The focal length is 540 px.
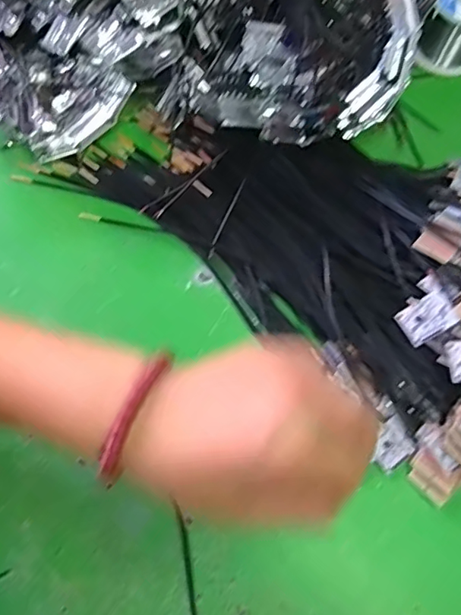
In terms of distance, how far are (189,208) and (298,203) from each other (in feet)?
0.281

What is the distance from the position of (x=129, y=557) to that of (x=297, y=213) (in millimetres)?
262

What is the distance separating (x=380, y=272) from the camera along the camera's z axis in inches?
15.61

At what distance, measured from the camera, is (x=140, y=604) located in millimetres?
336

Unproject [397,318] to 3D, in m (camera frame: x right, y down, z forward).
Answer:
(0.116, 0.006, 0.390)

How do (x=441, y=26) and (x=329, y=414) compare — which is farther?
(x=441, y=26)

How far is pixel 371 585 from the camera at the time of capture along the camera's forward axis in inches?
13.84

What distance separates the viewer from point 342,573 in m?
0.352

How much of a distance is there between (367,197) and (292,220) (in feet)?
0.199

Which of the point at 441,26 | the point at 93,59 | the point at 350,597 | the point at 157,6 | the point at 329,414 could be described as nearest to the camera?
the point at 329,414

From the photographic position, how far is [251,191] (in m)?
0.427

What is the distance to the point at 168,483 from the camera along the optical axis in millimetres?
244

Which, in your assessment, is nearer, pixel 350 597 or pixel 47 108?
pixel 350 597

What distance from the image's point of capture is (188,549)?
1.143 feet

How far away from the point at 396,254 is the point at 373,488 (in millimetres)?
160

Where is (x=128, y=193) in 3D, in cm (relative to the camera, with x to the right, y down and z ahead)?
(-8.3, -9.4, 43.5)

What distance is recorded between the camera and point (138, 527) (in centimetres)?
34.9

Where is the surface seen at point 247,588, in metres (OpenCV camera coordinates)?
(0.009, 0.165, 0.345)

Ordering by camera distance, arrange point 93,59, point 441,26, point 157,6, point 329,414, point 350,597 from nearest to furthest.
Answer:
point 329,414 → point 350,597 → point 157,6 → point 93,59 → point 441,26

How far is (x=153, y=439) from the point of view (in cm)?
24.5

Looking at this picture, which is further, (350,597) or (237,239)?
(237,239)

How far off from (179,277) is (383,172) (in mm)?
183

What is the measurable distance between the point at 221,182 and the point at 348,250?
0.112m
